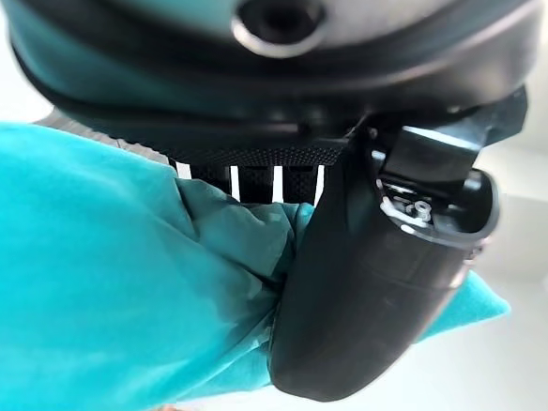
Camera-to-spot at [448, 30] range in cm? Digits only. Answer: 4.0
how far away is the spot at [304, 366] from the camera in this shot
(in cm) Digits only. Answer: 7.7
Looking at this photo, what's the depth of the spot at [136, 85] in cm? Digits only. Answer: 5.7
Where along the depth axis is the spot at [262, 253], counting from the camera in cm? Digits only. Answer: 8.2
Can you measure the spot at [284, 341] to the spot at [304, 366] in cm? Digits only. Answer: 0.9
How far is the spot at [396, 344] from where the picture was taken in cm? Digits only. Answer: 6.7
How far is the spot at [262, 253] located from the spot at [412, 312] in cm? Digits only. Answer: 4.1
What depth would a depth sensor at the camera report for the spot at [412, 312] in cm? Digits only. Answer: 6.0
